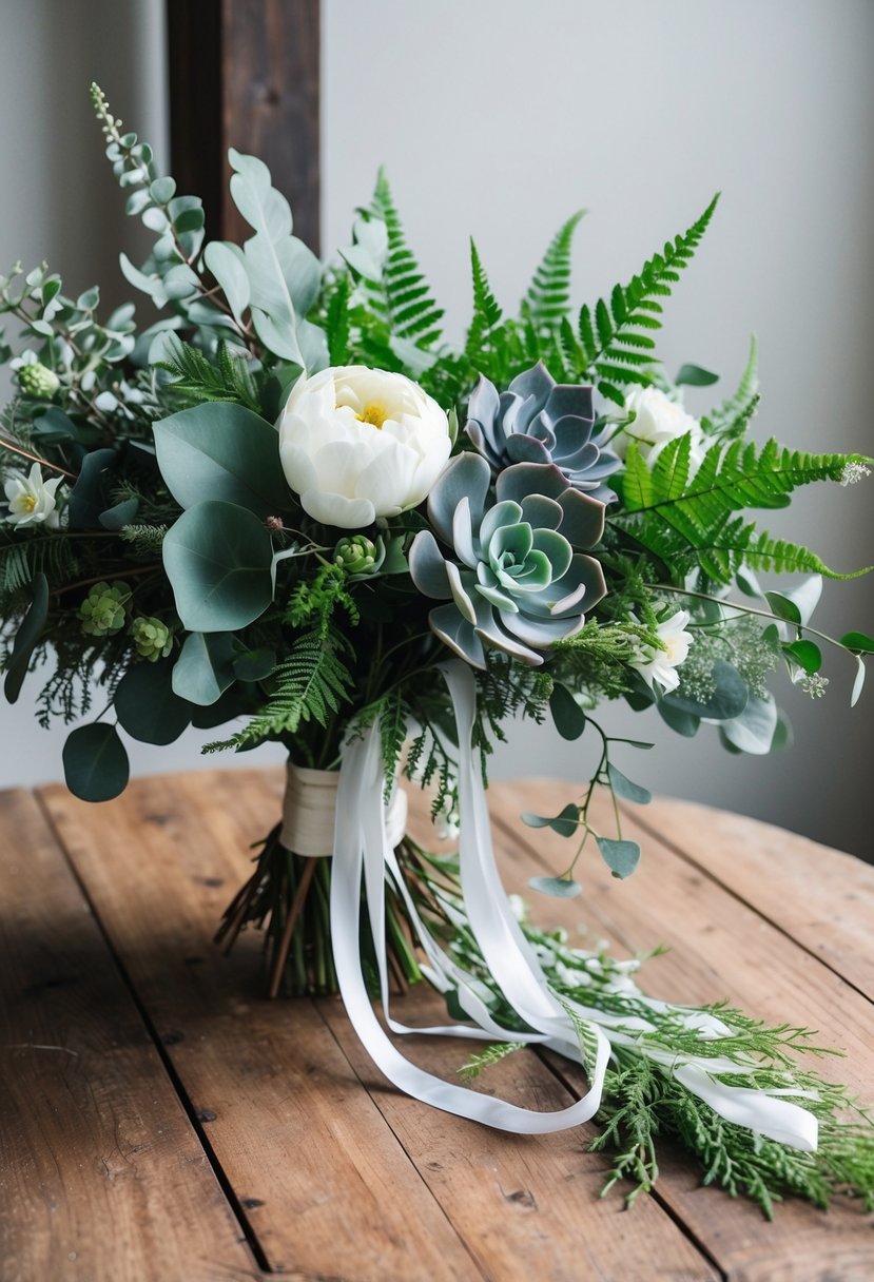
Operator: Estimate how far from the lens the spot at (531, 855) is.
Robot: 1395mm
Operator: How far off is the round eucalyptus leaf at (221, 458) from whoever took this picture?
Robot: 991mm
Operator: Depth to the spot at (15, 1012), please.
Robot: 1137mm
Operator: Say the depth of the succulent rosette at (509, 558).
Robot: 975mm
